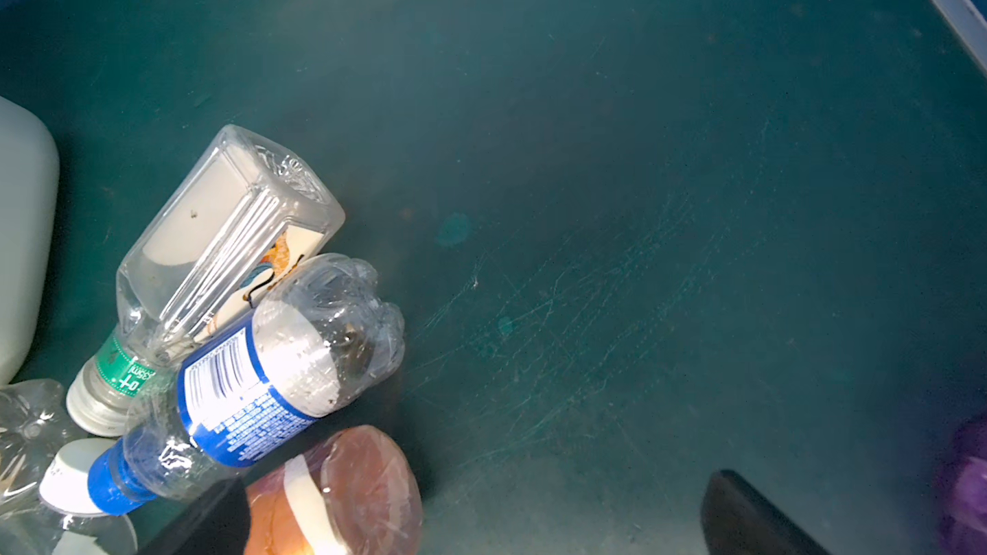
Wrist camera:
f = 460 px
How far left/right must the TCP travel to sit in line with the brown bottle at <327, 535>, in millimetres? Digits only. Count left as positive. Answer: 45
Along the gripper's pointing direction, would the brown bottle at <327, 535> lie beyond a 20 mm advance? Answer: yes
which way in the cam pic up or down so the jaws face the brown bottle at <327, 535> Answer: down
